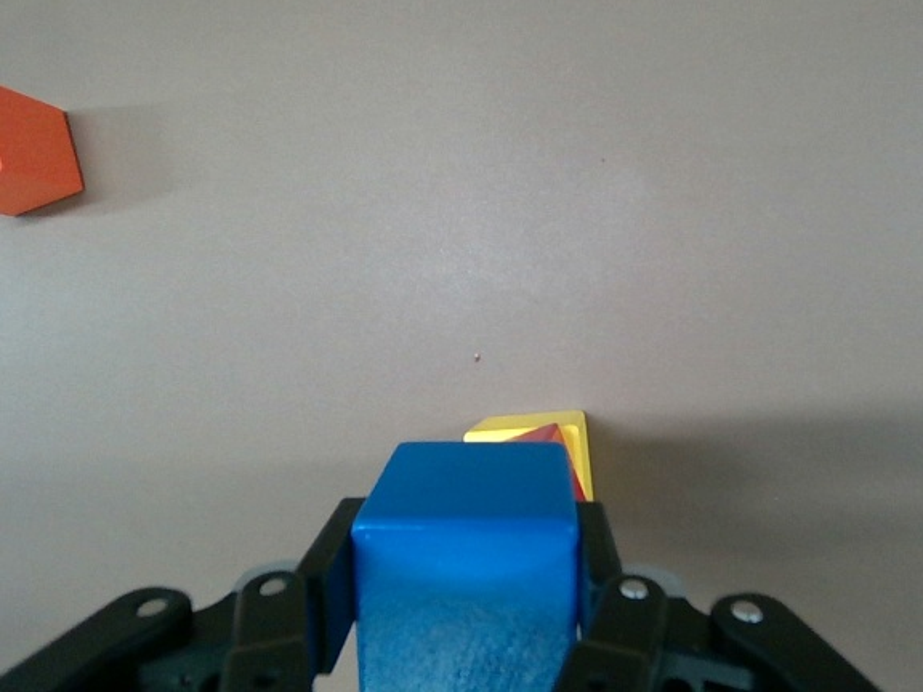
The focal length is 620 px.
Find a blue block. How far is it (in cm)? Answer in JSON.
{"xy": [465, 531], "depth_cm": 12.5}
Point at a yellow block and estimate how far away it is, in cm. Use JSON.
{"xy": [497, 428], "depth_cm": 27.6}
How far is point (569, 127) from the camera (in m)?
0.305
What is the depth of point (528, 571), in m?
0.124
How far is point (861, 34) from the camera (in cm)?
28.5
